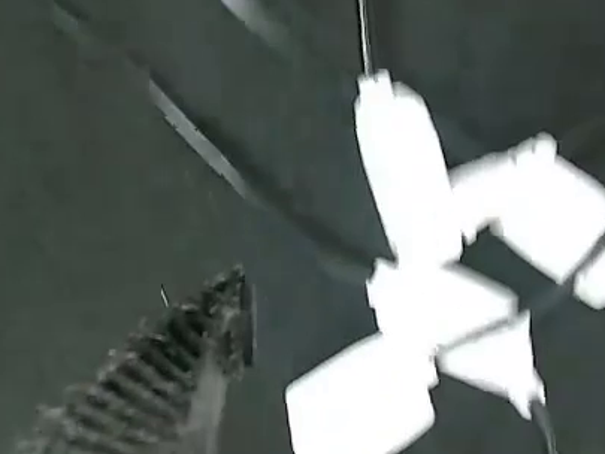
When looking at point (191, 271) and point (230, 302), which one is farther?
point (191, 271)

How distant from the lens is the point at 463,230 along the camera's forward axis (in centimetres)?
21.7

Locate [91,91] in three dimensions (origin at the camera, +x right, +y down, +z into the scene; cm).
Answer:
(-6.8, -4.4, 21.9)

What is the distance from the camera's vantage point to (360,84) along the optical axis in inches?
8.96

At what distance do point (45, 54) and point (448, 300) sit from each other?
0.157m

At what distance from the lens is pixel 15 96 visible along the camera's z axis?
217 millimetres

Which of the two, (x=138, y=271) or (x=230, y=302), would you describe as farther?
(x=138, y=271)

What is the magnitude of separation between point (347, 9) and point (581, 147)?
0.324 ft

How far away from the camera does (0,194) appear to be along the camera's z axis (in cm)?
22.6

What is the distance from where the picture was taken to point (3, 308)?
237 millimetres

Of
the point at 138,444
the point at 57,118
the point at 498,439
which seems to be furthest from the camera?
the point at 498,439

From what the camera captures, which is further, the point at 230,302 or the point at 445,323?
the point at 445,323

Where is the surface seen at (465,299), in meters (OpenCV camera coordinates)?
(0.057, 0.025, 0.238)

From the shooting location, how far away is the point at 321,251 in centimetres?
24.4

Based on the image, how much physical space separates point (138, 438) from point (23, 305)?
0.165m

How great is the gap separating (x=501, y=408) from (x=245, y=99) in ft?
0.517

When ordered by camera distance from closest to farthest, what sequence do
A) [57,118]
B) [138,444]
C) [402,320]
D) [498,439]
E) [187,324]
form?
[138,444] → [187,324] → [57,118] → [402,320] → [498,439]

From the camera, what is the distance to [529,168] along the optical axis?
0.741 feet

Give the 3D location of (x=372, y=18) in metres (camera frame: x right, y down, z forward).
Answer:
(0.023, -0.069, 0.222)

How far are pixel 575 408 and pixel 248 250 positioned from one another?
14.9 centimetres

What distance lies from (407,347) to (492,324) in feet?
0.106

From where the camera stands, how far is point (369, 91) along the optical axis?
0.747 ft

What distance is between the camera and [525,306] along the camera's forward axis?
260 mm
